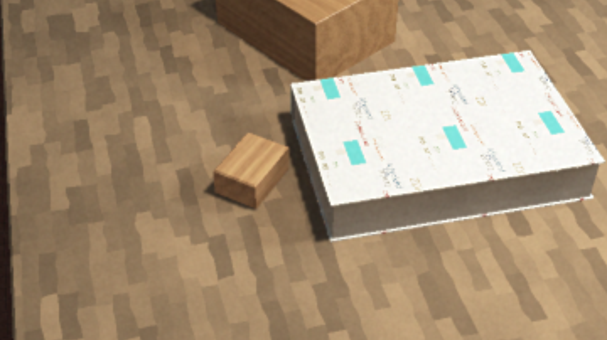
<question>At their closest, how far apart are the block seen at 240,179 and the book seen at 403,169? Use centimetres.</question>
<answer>About 1.2 cm.</answer>
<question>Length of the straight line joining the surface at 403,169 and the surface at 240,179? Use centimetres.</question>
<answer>About 10.2 cm.</answer>
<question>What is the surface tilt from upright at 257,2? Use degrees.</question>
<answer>About 0 degrees.</answer>
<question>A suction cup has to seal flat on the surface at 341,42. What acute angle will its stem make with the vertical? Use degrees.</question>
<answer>About 90 degrees.</answer>
